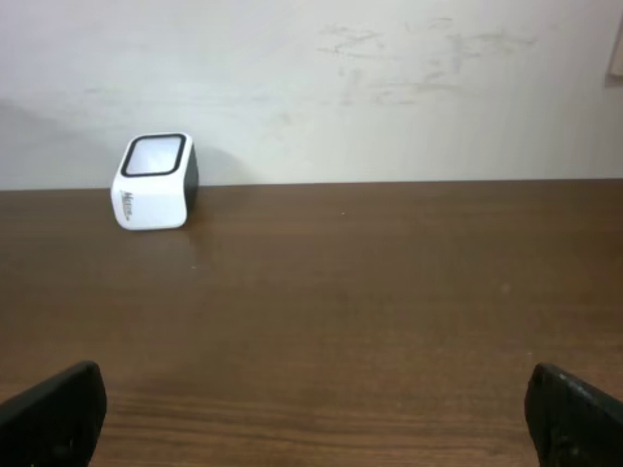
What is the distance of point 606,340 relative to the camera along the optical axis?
1.085 ft

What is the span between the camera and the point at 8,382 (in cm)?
32.2

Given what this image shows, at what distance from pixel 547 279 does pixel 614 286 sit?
57 millimetres

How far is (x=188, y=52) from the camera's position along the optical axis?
0.56 metres

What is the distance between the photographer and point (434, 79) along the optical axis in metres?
0.55

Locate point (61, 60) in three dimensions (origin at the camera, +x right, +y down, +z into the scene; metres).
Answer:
(-0.344, -0.239, 0.573)

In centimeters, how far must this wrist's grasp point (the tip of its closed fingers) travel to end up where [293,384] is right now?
22.6

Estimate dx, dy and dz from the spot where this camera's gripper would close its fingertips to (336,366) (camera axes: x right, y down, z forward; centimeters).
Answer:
(2.0, 6.7, 22.6)

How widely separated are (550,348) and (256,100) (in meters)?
0.46

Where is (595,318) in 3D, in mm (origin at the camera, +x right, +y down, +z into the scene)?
(238, 71, 352)

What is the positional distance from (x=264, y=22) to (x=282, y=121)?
0.13 metres

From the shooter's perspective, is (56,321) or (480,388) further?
(56,321)

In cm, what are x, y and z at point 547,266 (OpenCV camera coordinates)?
(23.6, 3.3, 42.0)

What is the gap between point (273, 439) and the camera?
0.27 m

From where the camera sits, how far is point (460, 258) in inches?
17.36

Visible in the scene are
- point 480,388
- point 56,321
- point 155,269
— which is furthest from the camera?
point 155,269

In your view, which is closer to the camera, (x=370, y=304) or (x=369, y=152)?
(x=370, y=304)

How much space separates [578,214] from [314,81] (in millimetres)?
373

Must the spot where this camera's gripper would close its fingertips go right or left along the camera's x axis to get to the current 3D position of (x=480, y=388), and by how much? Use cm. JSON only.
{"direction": "right", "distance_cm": 12.0}

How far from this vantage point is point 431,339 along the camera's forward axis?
0.34 meters

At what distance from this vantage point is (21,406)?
2.81 inches

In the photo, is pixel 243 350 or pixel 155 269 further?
pixel 155 269

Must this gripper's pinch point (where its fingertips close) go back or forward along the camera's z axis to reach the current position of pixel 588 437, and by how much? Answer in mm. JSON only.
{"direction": "back", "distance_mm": 21}

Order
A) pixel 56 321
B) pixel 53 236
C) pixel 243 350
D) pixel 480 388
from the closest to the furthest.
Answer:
pixel 480 388 → pixel 243 350 → pixel 56 321 → pixel 53 236

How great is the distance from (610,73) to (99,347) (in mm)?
662

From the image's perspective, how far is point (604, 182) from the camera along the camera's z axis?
59.0cm

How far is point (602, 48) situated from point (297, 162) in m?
0.42
